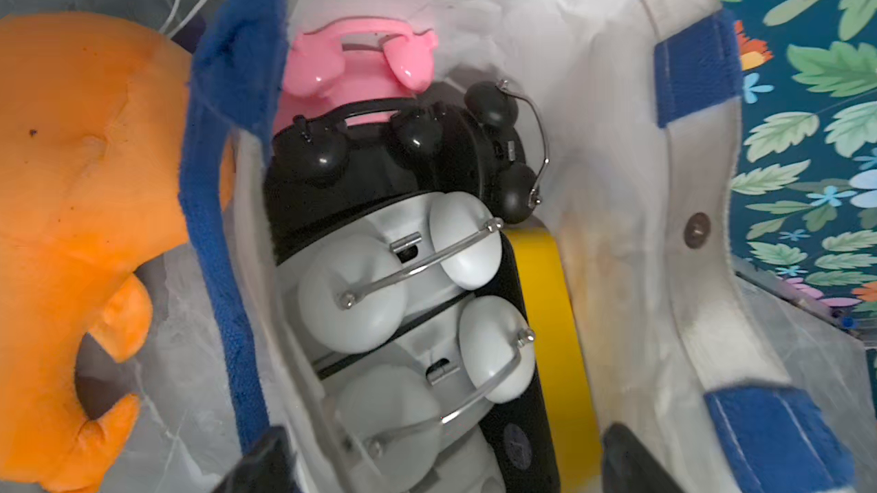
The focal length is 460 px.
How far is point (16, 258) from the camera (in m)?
0.194
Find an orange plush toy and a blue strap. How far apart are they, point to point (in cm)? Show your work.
Orange plush toy: pixel (58, 95), depth ≈ 19.7 cm
Blue strap: pixel (695, 58), depth ≈ 19.5 cm
Gap across the image ≈ 27.2 cm
Depth gap = 19.7 - 19.5 = 0.2 cm
Total distance = √(gap across the image² + depth gap²) = √(27.2² + 0.2²) = 27.2 cm
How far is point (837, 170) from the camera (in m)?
0.425
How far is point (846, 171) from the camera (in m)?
0.423
